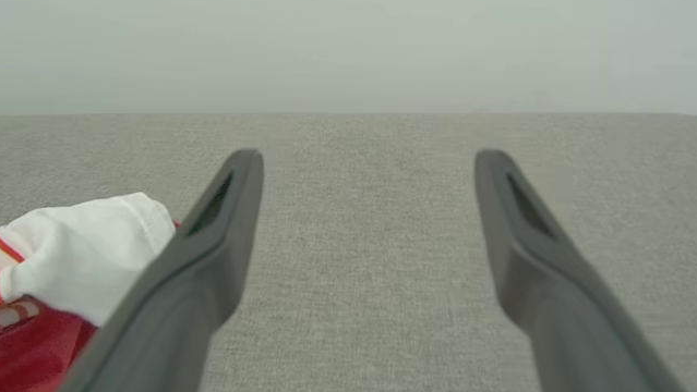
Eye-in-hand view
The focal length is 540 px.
- Tell me how far into the scene the surface at 2,241 sits, measured from the camera. (in cm) Leave out the unit.
= 27.4
- Distance of the surface at 370,134 relative to the surface at 95,155? (in cm) Leave out the unit.
= 22.6
- Tell me how far into the scene the surface at 140,98 sits, measured from the camera. (in cm) Leave out the unit.
= 67.5
- Report the point-to-point distance between the surface at 140,98 and the surface at 2,241. (in cm) Leave out the unit.
= 43.7
- In terms of distance to the camera, which is greater: the surface at 70,59 or the surface at 382,185?
= surface at 70,59
- How far apart are the surface at 5,162 and the surface at 70,59 in real space, point to point? (in cm) Leave out the unit.
= 26.6
- Estimate the camera's range to the surface at 5,162. (in cm) Leave out the unit.
= 43.5
- Please tell me the depth of the surface at 370,134 as seen from the camera. (in cm) Leave out the unit.
= 45.3
